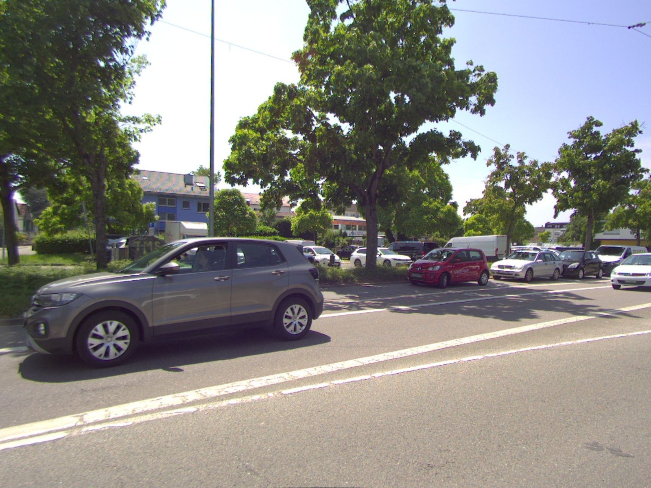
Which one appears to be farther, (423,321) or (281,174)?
(281,174)

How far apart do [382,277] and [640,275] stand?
981 cm

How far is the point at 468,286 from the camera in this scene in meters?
14.5

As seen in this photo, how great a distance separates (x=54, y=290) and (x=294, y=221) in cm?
3512

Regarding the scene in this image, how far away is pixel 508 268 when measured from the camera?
18.6 meters

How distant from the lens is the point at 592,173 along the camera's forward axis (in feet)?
89.0

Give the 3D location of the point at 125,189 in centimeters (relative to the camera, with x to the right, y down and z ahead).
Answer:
(-1536, -406, 3085)

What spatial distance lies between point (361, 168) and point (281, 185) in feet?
15.9

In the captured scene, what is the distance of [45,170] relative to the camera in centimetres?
1683

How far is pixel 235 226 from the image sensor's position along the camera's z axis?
4084 centimetres

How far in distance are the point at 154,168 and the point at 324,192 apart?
134 feet

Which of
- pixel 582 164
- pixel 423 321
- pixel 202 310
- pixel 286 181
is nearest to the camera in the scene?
pixel 202 310

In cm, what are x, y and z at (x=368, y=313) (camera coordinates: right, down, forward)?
(92, 143, 857)

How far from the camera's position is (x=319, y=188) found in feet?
63.9

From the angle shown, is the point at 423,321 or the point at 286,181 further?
the point at 286,181

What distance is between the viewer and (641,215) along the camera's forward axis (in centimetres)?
3336

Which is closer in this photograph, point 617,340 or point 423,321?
point 617,340

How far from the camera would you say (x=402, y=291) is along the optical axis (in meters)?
13.0

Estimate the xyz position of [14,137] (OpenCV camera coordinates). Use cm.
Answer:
(-755, -249, 972)

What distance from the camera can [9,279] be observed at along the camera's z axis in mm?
9136

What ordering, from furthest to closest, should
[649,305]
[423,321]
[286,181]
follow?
[286,181]
[649,305]
[423,321]

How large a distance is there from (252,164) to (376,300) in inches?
306

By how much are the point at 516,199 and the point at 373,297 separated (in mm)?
15082
